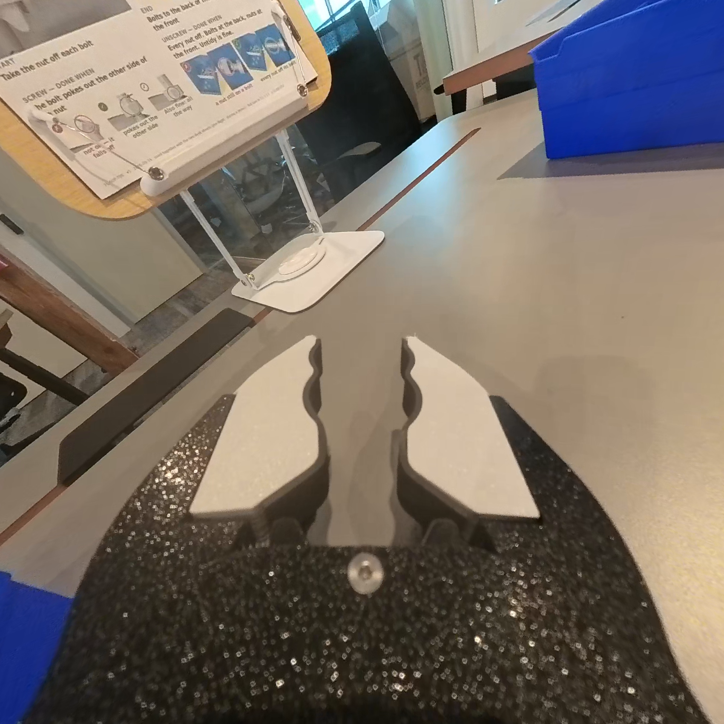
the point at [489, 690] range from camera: 39 millimeters
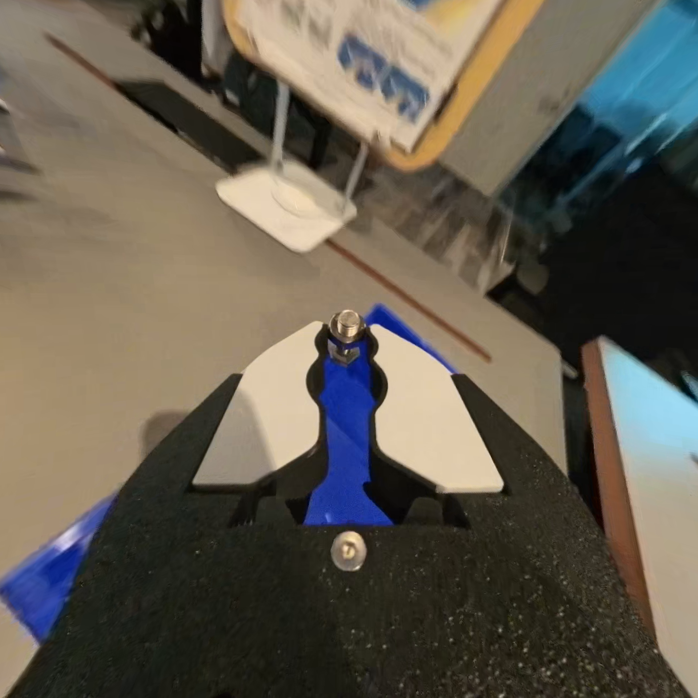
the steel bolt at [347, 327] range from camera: 127 millimeters
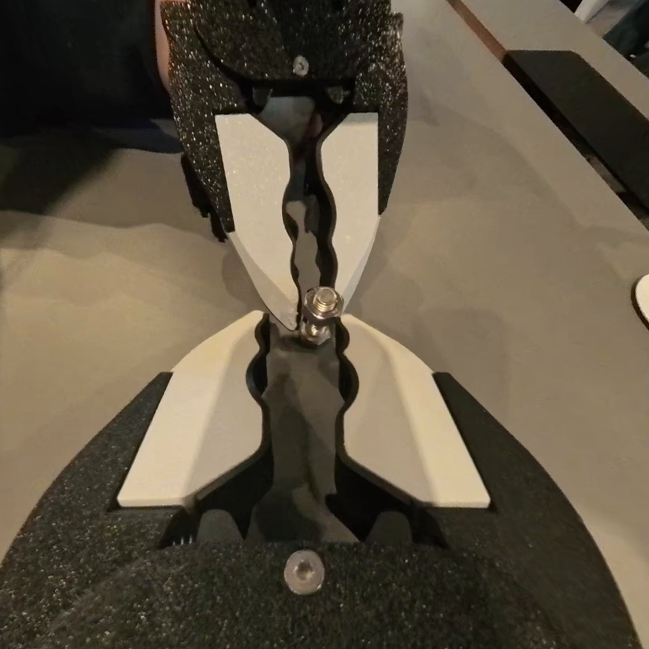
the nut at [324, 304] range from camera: 143 millimeters
